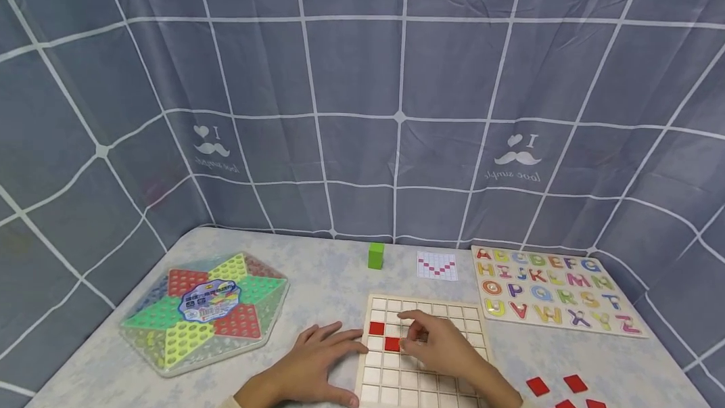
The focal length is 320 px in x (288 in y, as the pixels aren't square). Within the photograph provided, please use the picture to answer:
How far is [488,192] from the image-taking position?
2.190ft

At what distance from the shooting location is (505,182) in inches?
25.74

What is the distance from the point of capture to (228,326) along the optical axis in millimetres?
560

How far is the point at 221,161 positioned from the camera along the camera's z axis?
0.692 m

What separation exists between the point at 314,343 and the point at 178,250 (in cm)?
43.0

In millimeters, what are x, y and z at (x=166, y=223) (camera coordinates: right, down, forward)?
(-426, 47, 710)

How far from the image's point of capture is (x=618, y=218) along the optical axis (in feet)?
2.172

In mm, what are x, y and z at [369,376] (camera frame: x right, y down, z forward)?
(11, 300, 495)

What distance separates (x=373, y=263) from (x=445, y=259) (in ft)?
0.558

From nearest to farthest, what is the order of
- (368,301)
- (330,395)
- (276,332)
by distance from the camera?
(330,395) < (276,332) < (368,301)

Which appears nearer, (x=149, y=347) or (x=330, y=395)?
(x=330, y=395)

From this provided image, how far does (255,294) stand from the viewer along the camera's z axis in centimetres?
61.9

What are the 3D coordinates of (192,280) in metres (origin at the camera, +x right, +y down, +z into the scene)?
(-0.339, 0.171, 0.647)

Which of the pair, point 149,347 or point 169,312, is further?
point 169,312

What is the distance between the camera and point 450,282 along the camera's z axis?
2.202 ft

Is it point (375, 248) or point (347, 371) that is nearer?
point (347, 371)

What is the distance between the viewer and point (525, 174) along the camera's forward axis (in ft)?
2.070

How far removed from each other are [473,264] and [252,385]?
1.662 ft

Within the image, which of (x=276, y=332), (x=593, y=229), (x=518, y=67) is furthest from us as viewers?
(x=593, y=229)

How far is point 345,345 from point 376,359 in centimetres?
6.2

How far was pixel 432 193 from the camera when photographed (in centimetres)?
66.4

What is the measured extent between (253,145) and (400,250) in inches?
16.08

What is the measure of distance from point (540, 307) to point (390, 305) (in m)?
0.293
